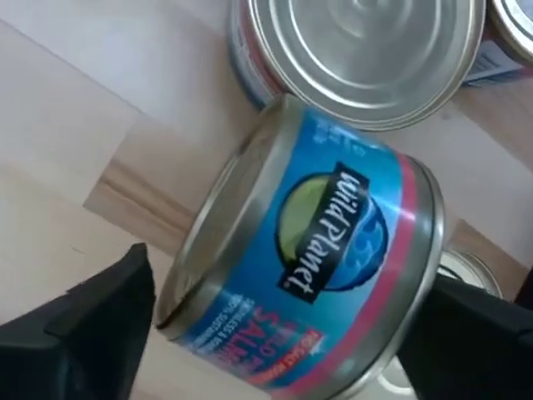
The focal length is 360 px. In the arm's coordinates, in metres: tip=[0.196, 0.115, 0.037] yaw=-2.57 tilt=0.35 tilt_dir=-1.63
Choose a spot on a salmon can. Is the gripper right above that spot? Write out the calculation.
Salmon can: pixel (532, 38)
Where the gripper would land: (232, 238)
Gap right in the image ≈ 0.103 m
Gap up in the image ≈ 0.077 m
Image right, in the arm's axes = (cos(yaw), sin(yaw)) = (cos(-2.57), sin(-2.57)) = (-0.841, -0.541)
Image up, in the arm's axes = (-sin(yaw), cos(yaw)) = (0.541, -0.841)
Move = gap right × image right + gap up × image up = 0.103 × (-0.841, -0.541) + 0.077 × (0.541, -0.841) = (-0.045, -0.120) m
Goal = tip + move = (0.196, 0.115) + (-0.045, -0.120) = (0.151, -0.005) m
Distance to move = √((-0.045)² + (-0.120)²) = 0.128 m
Lined up (within 0.02 m)? 0.128 ≥ 0.02, so no
